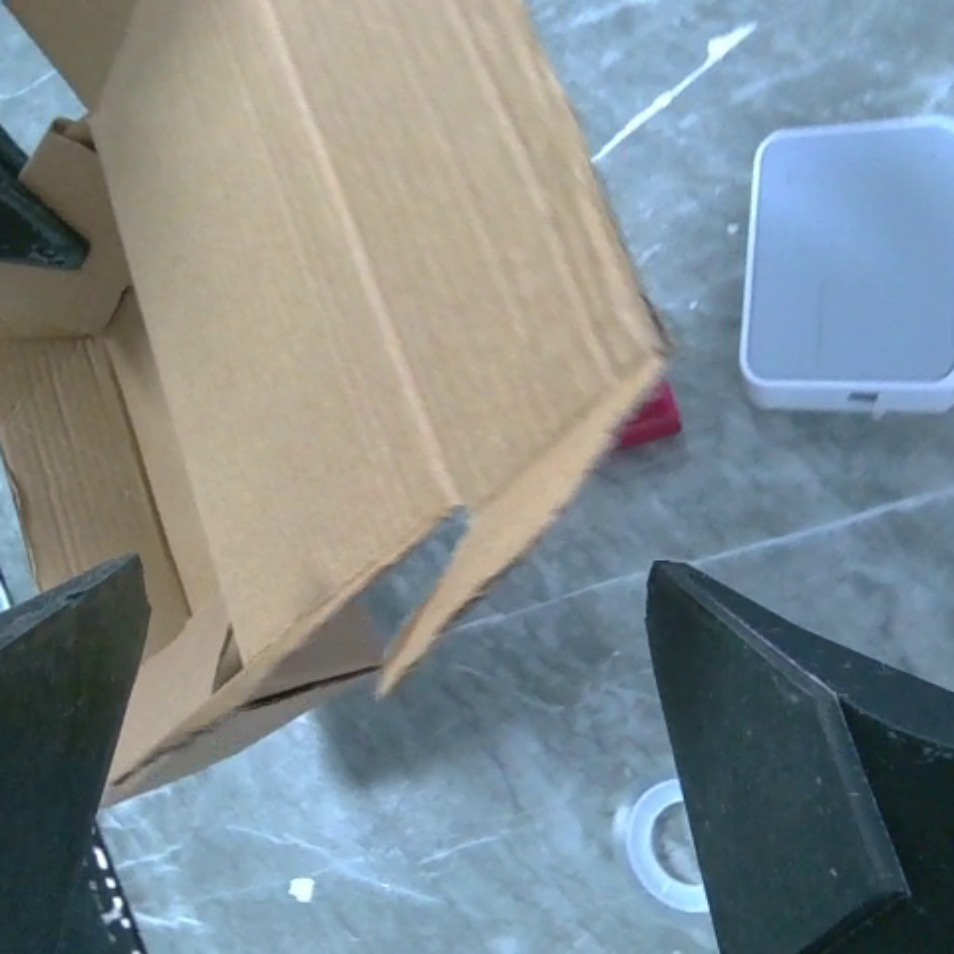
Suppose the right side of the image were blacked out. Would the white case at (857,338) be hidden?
Yes
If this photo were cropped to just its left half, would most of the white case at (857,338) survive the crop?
No
